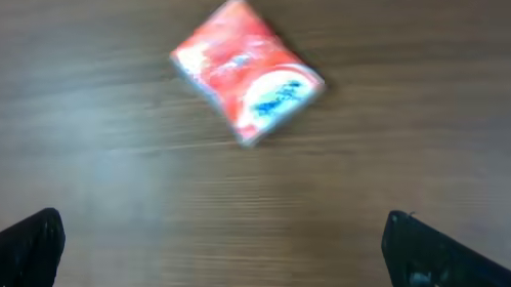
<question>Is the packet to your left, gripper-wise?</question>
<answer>No.</answer>
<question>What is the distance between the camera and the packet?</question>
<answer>19.1 centimetres or so.</answer>
